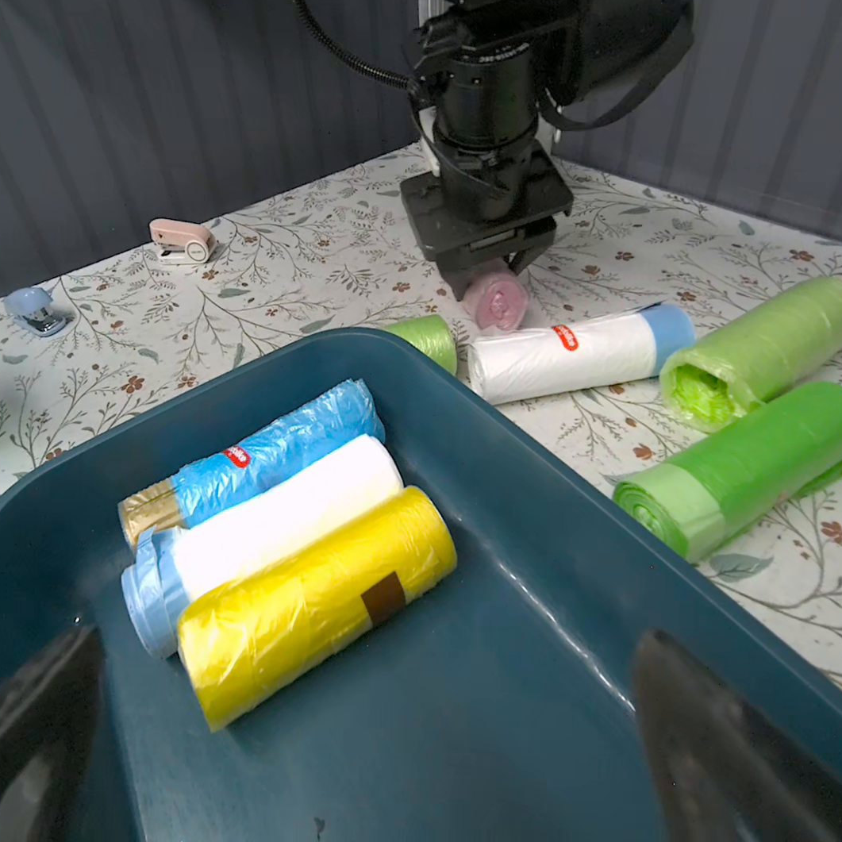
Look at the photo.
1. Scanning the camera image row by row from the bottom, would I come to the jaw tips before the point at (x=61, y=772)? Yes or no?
No.
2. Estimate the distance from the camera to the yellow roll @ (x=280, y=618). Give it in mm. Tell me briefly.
Roughly 231 millimeters.
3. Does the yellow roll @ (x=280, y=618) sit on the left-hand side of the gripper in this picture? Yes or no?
yes
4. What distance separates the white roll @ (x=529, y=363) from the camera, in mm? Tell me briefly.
About 356 millimeters.
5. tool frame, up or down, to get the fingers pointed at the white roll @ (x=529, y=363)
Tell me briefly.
Shift down.
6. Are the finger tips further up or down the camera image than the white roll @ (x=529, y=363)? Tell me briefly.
In the camera image, the finger tips appear further down.
